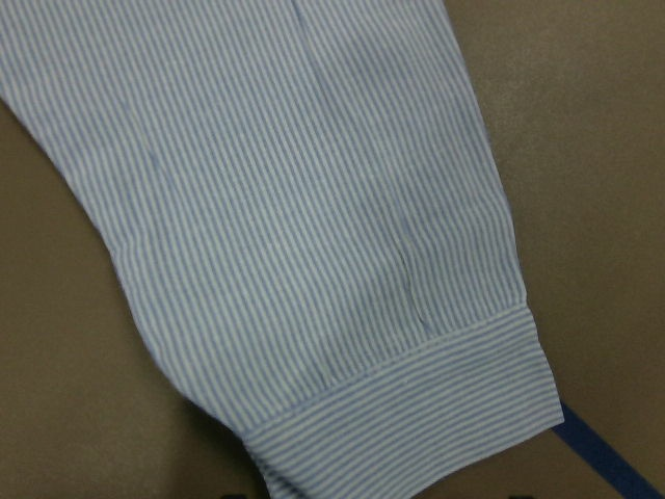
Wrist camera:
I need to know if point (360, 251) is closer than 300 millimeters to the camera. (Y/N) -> Y
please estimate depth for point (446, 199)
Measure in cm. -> 16.7 centimeters
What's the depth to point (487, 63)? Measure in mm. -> 178 millimeters
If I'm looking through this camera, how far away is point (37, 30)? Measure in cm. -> 16.1 centimeters
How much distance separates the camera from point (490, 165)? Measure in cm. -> 17.2 centimeters
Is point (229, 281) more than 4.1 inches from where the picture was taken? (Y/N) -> Y
